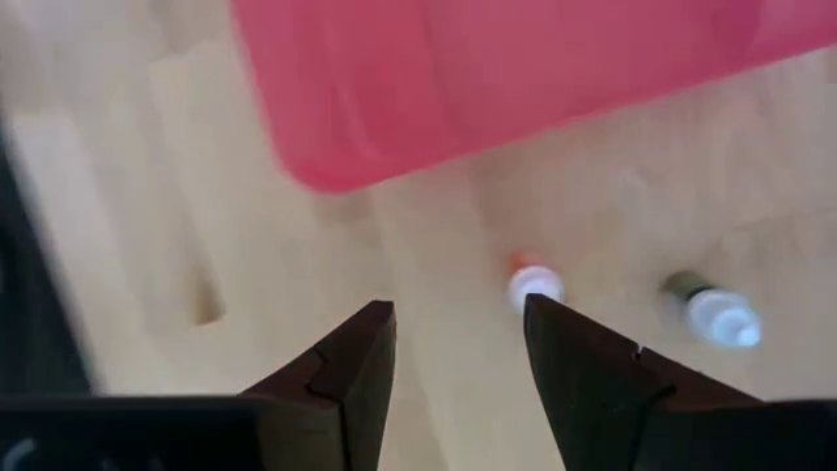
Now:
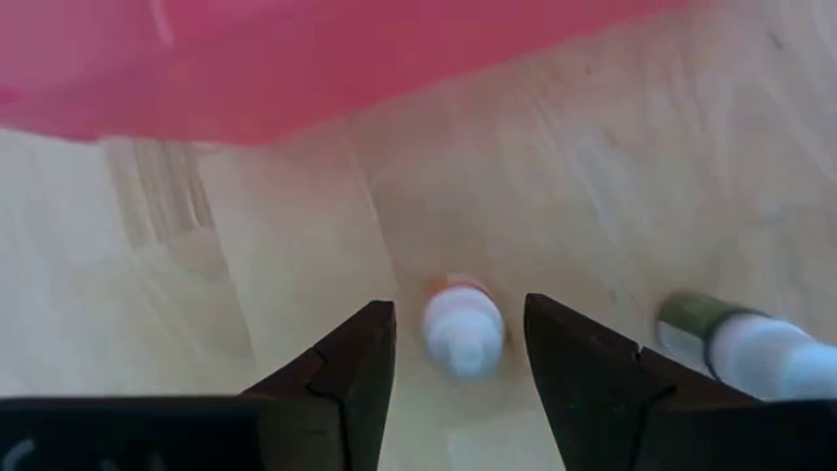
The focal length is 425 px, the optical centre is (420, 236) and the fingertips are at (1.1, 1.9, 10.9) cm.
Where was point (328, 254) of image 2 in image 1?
[448, 237]
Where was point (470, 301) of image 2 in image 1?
[541, 275]
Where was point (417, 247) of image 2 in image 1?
[505, 236]
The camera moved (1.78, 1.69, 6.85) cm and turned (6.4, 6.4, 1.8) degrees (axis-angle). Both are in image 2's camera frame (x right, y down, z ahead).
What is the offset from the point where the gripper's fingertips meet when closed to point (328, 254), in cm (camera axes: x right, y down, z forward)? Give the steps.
In image 1: (448, 237)
Lens distortion: small
Without the rotation = (448, 237) rotated by (-6.4, -6.4, -1.8) degrees = (401, 285)
Disparity in x = 401 - 328 = 73 px
Pixels from centre = 401 - 420 = -19 px
Depth = (focal length · move right - pixels from centre · move ahead) / disparity = (425 · 1.78 - (-19) · 6.85) / 73 = (756.5 - (-130.15)) / 73 = 886.65 / 73 = 12.1 cm
Right of the camera = (x - centre x) · depth / focal length = (328 - 420) · 12.1 / 425 = -2.6 cm
Down from the camera = (y - centre y) · depth / focal length = (254 - 236) · 12.1 / 425 = 0.5 cm
From the fingertips = (right, down, depth) - fingertips = (-2.6, 0.5, 12.1) - (1.1, 1.9, 10.9) = (-3.7, -1.4, 1.2) cm
If I closed now, would that point be between the fingertips? no
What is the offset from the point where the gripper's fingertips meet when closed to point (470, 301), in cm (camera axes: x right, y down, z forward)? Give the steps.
In image 1: (541, 275)
Lens distortion: small
Without the rotation = (541, 275) rotated by (-6.4, -6.4, -1.8) degrees = (494, 319)
Disparity in x = 494 - 470 = 24 px
Pixels from centre = 494 - 420 = 74 px
Depth = (focal length · move right - pixels from centre · move ahead) / disparity = (425 · 1.78 - 74 · 6.85) / 24 = (756.5 - 506.9) / 24 = 249.6 / 24 = 10.4 cm
Right of the camera = (x - centre x) · depth / focal length = (470 - 420) · 10.4 / 425 = 1.2 cm
Down from the camera = (y - centre y) · depth / focal length = (301 - 236) · 10.4 / 425 = 1.6 cm
From the fingertips = (right, down, depth) - fingertips = (1.2, 1.6, 10.4) - (1.1, 1.9, 10.9) = (0.1, -0.3, -0.5) cm
If I closed now, would that point be between the fingertips? yes
